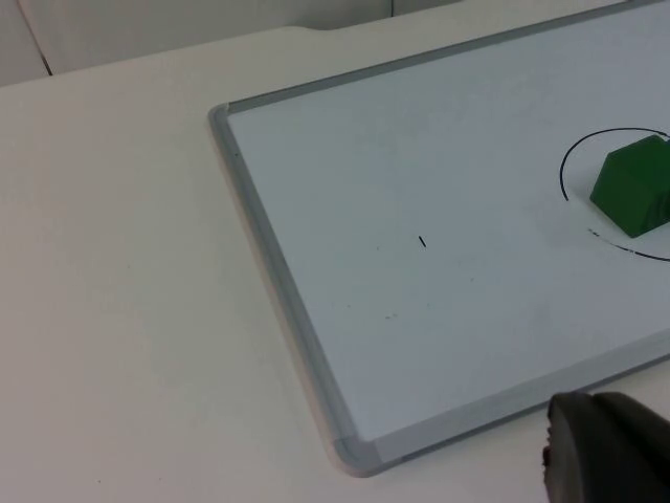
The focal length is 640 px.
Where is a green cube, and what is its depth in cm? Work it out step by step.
Position in the image: (632, 188)
Edge pixels: (629, 145), (629, 236)
Size in the image = 236 − 145 = 91 px
Actual size ≈ 6.9 cm
Distance from the camera = focal length × actual size ÷ size in the image = 640 × 6.9 ÷ 91 = 48.5 cm
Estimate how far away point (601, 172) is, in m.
0.501
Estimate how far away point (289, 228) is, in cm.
52.2
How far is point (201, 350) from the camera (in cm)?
45.1
